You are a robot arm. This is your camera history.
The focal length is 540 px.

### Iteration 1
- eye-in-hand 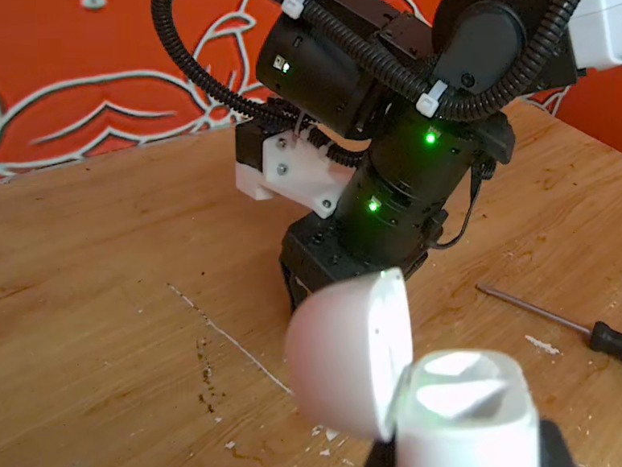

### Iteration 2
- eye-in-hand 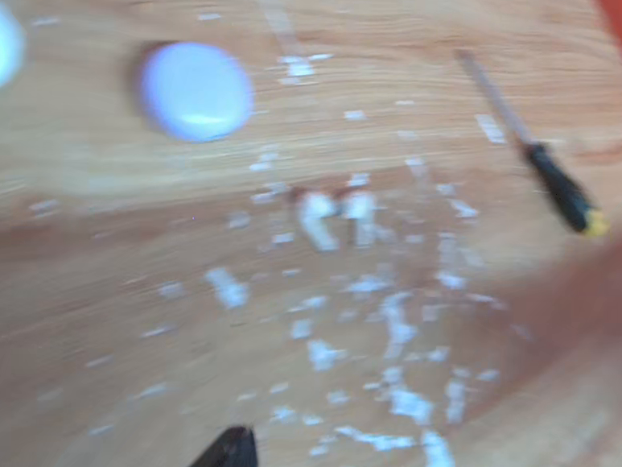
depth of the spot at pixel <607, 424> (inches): 14.5
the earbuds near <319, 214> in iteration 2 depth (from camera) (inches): 12.0
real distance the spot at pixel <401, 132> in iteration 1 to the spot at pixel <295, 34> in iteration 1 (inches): 2.8
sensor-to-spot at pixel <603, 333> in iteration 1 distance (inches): 15.8
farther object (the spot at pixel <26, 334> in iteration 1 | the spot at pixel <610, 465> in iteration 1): spot at pixel <26, 334> in iteration 1
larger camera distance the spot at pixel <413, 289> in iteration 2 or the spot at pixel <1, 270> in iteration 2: spot at pixel <413, 289> in iteration 2
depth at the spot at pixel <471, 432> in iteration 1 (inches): 2.8
